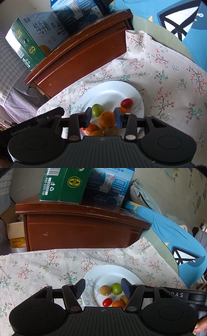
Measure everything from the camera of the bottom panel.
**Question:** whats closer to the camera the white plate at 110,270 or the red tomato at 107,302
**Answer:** The red tomato.

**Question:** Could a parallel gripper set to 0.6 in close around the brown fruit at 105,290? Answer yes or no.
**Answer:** No.

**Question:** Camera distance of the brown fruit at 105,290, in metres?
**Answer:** About 0.230 m.

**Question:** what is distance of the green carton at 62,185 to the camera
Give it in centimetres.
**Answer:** About 16.5 cm.

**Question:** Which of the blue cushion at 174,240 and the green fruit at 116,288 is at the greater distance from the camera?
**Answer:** The blue cushion.

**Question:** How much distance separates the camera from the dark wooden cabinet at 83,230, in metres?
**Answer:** About 0.289 m.

